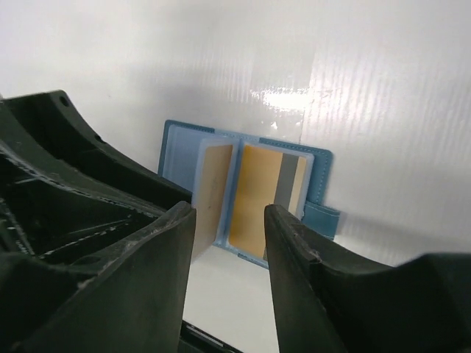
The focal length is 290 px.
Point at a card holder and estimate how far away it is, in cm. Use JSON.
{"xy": [234, 173], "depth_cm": 24.1}
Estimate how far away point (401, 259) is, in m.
0.193
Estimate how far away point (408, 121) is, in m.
0.186
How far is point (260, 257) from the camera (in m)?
0.234
